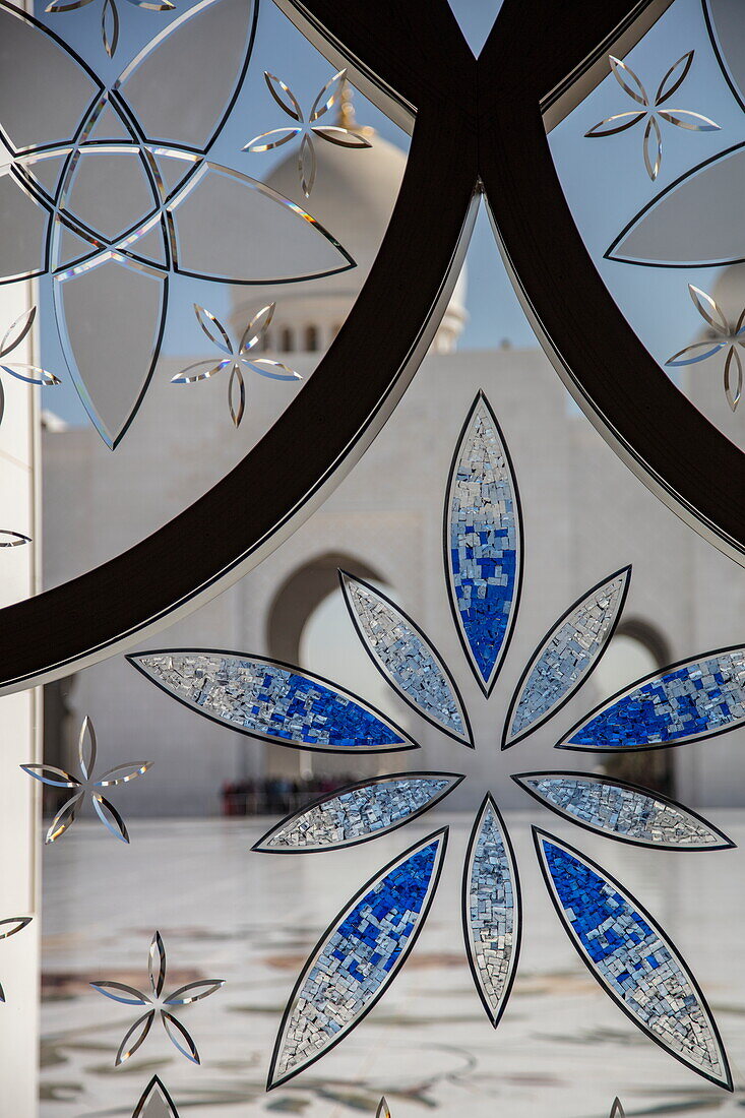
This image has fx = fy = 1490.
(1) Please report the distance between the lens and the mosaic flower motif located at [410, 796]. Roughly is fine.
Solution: Approximately 1.5 m
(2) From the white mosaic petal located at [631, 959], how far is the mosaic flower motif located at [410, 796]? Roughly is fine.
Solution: Approximately 0.3 m
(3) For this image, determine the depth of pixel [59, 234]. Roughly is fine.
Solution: Approximately 1.5 m
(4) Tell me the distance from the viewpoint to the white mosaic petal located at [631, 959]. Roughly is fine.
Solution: Approximately 1.5 m
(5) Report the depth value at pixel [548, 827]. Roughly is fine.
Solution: Approximately 1.5 m
